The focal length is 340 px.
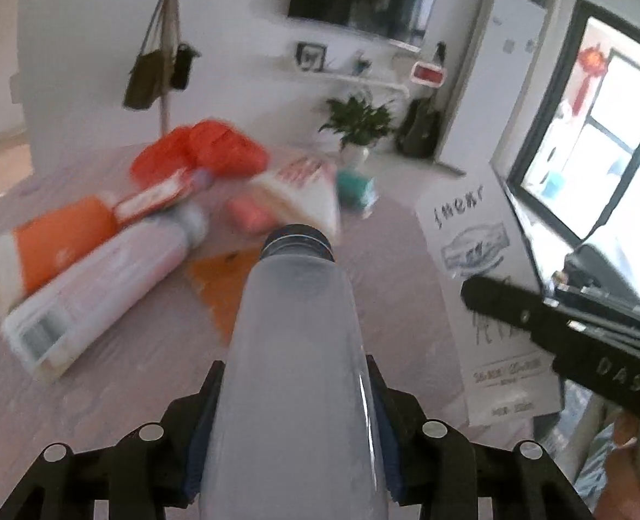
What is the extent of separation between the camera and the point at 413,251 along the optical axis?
0.335 meters

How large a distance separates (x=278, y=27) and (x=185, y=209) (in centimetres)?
175.3

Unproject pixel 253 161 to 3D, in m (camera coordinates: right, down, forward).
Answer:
(-0.069, -0.106, 0.344)

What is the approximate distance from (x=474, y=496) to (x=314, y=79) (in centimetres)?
212.2

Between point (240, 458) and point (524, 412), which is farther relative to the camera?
point (524, 412)

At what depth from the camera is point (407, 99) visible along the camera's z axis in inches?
91.48

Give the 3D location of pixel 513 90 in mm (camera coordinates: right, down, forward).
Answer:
(1559, -1368, 2111)

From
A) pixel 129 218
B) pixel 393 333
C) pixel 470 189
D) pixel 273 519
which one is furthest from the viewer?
pixel 393 333

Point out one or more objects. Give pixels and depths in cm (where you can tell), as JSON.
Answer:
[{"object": "carton", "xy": [470, 245], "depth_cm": 16.4}, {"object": "orange sheet", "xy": [219, 283], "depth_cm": 24.2}, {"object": "clear empty plastic bottle", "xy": [295, 360]}, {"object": "white bottle", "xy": [104, 283], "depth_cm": 17.4}, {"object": "red bag", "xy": [208, 147], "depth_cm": 32.6}]

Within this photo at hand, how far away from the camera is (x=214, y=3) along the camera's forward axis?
4.013ft

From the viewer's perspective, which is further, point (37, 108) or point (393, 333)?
point (37, 108)

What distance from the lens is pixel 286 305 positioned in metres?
0.121

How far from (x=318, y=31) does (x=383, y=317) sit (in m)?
1.930

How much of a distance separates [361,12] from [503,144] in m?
1.783

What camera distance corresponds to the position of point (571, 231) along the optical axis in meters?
2.442

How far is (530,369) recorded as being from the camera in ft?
0.432

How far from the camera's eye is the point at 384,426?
84mm

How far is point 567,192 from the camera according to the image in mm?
2933
